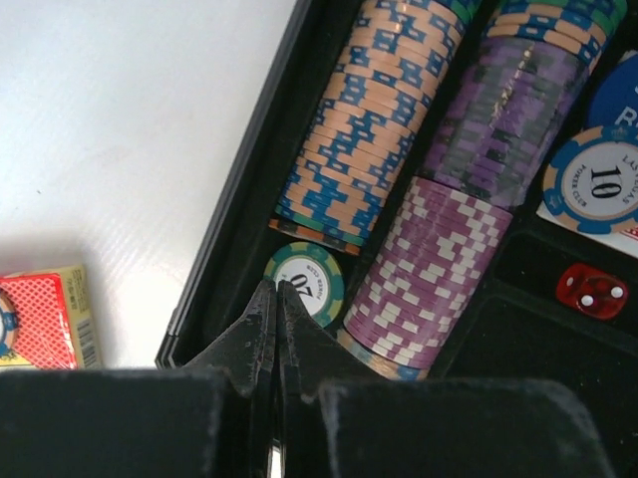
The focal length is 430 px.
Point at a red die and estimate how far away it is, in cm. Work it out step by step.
Location: (590, 291)
Edge pixels: (582, 311), (602, 272)
Size in the image = √((602 - 582)² + (311 - 272)²) = 44 px
True size ≈ 1.7 cm
Distance = focal length · true size / size in the image = 430 · 1.7 / 44 = 16.6 cm
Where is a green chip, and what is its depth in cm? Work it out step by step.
Location: (303, 264)
Edge pixels: (279, 250), (341, 304)
Size in the image = √((341 - 279)² + (304 - 250)²) = 82 px
True size ≈ 3.5 cm
Distance = focal length · true size / size in the image = 430 · 3.5 / 82 = 18.4 cm
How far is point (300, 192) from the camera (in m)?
0.163
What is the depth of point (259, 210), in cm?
17.3
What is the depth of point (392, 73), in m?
0.147
